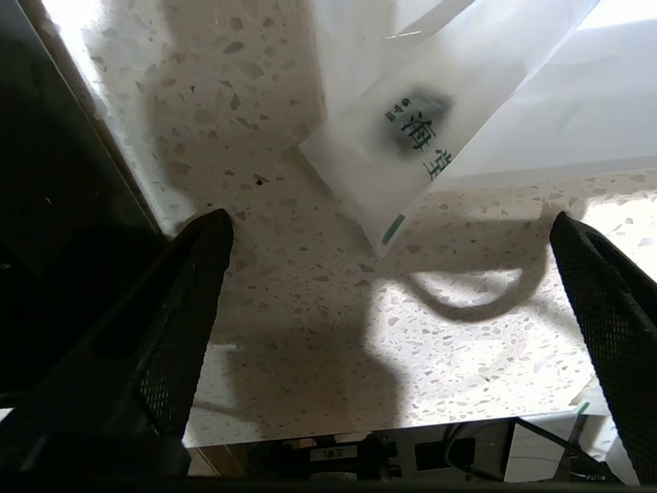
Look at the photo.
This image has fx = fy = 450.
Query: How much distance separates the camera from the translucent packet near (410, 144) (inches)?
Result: 4.7 inches
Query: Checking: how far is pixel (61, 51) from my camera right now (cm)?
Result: 9.6 centimetres
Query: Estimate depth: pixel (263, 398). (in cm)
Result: 19.1 centimetres
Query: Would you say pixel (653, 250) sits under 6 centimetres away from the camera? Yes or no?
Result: No
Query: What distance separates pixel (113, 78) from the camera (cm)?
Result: 10.1 centimetres
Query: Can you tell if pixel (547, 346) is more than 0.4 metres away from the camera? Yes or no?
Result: No
